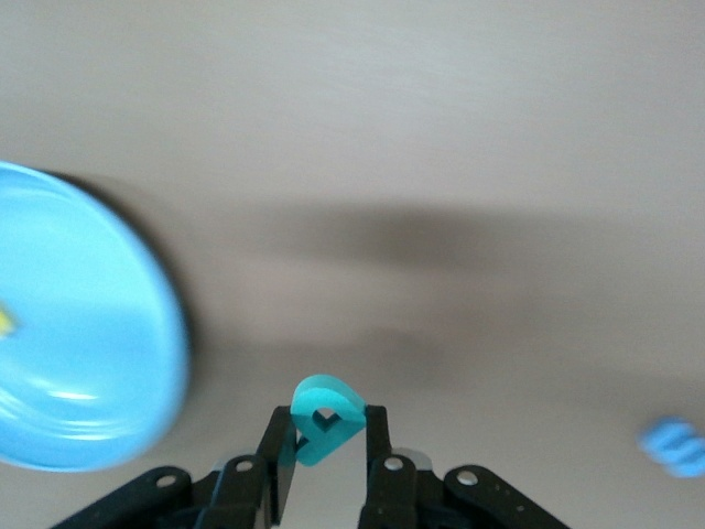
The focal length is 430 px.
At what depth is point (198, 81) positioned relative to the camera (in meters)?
0.224

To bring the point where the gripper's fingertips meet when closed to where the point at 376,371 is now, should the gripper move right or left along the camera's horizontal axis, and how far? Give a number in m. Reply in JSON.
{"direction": "right", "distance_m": 0.023}

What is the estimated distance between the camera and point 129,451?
0.872 feet

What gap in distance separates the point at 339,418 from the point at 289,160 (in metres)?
0.140

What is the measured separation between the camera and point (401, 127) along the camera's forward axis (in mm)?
220

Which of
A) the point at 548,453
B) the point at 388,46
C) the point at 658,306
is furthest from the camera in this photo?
the point at 548,453

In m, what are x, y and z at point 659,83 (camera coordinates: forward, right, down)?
(0.202, 0.145, -0.089)

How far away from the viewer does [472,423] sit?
0.263 m

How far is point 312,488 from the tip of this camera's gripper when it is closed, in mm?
155

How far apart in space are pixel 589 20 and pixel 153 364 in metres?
0.299

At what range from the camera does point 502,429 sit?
0.262m

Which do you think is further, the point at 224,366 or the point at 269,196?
the point at 224,366

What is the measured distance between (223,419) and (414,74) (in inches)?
9.43

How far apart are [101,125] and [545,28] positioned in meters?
0.237

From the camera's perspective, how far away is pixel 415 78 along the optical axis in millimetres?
213

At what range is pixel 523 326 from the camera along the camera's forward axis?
9.54 inches

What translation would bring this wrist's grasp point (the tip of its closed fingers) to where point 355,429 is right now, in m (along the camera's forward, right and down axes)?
(-0.010, 0.010, -0.004)

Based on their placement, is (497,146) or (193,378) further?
(193,378)

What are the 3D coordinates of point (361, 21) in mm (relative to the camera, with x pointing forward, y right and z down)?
(208, 3, -122)

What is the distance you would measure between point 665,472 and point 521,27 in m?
0.269

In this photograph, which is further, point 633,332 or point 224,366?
point 224,366

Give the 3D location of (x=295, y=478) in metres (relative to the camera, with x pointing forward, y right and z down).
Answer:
(0.290, -0.041, 0.143)

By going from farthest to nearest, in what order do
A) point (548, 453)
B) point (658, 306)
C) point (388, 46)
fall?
point (548, 453) → point (658, 306) → point (388, 46)

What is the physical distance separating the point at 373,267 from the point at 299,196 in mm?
57

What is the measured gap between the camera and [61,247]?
0.253 m

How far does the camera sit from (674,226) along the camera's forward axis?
0.718 ft

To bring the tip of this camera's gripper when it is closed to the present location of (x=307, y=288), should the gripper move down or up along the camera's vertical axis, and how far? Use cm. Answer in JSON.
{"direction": "up", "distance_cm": 5.1}
